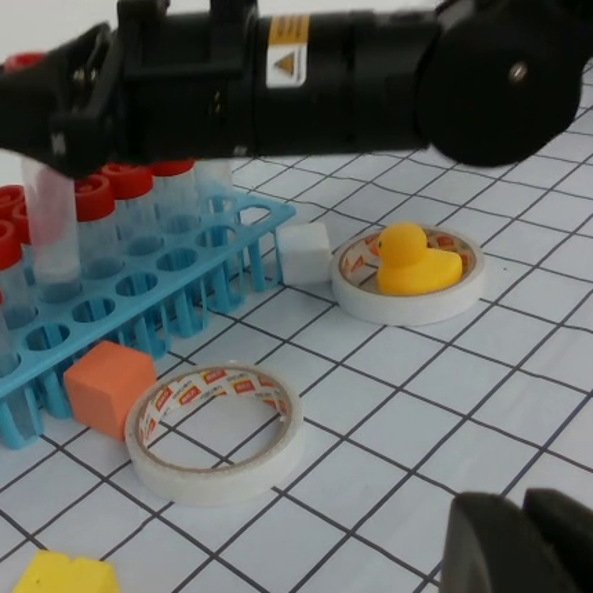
Question: Which horizontal direction in the image must a gripper holding the yellow duck @ (421,261) go to deliver it to the white block @ (305,254), left or right?
Answer: left

Question: Which sideways nudge to the yellow duck @ (421,261) is the risky one with the white block @ (305,254) nearby, right or left from the camera's view?
Answer: left

